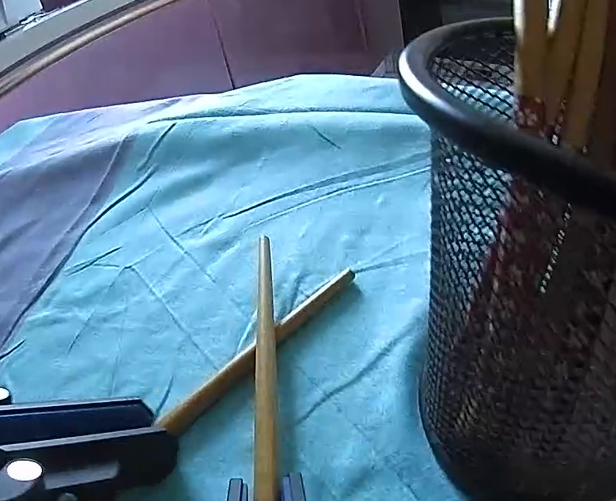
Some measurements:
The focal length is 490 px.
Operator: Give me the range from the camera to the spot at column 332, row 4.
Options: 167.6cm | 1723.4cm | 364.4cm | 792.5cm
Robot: 167.6cm
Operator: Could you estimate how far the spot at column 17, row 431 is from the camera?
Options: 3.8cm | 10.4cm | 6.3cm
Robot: 10.4cm
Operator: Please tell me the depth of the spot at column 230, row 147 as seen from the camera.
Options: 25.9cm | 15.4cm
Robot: 25.9cm
